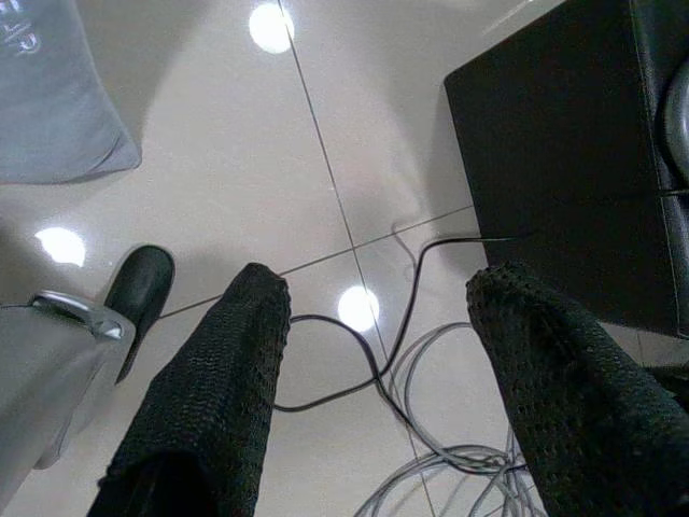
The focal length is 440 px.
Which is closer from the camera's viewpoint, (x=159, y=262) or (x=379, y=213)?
(x=159, y=262)

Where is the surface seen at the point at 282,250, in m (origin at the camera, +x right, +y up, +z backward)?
(-0.094, 0.006, -0.671)

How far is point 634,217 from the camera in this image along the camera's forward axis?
0.492 m

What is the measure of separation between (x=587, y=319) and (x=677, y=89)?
498 millimetres

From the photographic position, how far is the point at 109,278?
608 mm

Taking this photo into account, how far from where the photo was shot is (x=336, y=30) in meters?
0.676

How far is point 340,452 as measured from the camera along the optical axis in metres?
0.719

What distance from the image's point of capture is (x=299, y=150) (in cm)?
66.9

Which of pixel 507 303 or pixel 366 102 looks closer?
pixel 507 303

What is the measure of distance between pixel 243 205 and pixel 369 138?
0.760 feet

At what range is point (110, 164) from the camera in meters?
0.556

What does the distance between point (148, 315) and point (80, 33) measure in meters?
0.355

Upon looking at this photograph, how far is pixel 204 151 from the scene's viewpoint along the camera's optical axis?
62.4cm

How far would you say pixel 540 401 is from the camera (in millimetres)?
74

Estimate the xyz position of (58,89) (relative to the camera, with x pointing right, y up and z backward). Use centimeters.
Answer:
(-26.6, 15.4, -40.2)

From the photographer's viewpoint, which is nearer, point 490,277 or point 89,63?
point 490,277

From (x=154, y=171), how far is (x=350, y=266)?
324 millimetres
